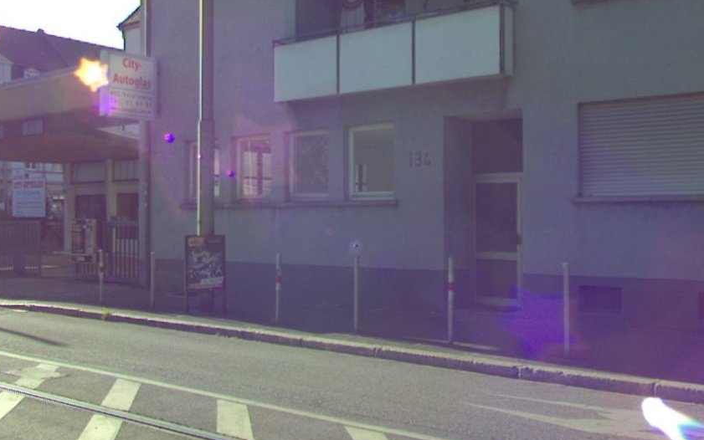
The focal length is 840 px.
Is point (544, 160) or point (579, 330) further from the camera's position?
point (544, 160)

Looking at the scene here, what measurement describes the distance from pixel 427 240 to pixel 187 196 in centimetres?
590

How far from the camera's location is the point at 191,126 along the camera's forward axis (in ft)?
55.6

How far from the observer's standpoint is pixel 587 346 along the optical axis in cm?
987

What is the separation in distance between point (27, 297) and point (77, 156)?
17.8 metres

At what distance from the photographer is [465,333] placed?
1098 centimetres

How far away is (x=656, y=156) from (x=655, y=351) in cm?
313

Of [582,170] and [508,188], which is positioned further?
[508,188]

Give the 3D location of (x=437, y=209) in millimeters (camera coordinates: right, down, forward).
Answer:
(1337, -171, 13445)

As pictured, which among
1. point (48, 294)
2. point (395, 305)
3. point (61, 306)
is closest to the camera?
point (395, 305)

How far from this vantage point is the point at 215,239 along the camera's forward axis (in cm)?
1367

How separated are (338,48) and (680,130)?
5.55 meters

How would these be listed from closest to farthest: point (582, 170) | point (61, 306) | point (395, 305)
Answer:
point (582, 170), point (395, 305), point (61, 306)

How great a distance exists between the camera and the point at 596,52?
11.9 meters

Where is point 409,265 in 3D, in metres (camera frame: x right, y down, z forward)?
(0.91, 0.72, 13.78)

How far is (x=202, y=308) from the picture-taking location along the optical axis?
541 inches

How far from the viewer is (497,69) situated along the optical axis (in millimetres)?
12365

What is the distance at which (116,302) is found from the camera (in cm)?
1533

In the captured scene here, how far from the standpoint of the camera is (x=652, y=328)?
1126cm

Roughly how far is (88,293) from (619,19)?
11.6 m

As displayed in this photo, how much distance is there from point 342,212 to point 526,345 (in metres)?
5.23

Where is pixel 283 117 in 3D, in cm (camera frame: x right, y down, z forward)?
(-130, -185, 1541)
